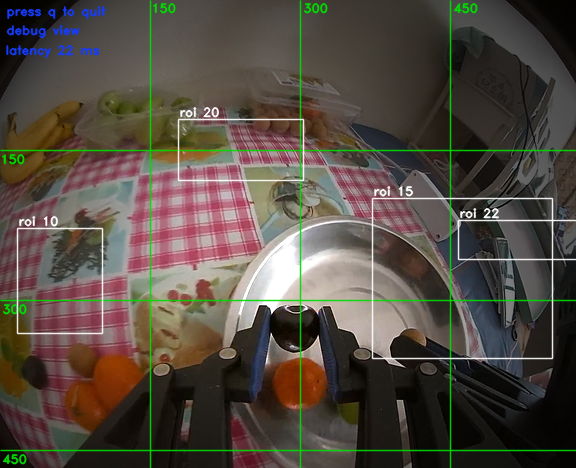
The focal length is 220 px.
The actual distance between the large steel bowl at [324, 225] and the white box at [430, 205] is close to 22 cm.
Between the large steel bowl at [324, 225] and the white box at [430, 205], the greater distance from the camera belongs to the white box.
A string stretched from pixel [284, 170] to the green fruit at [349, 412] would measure 26 cm.
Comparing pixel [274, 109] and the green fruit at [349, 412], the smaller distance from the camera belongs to the green fruit at [349, 412].
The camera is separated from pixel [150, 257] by 16 cm.
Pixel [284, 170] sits 26 cm from the camera.
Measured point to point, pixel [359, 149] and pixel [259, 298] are 34 cm apart.
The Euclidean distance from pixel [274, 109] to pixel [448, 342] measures 38 cm.
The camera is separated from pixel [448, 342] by 18 cm.
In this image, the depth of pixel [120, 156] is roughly 21 cm.
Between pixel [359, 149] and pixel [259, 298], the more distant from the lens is pixel [359, 149].
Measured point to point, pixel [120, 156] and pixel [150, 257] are 18 cm apart.
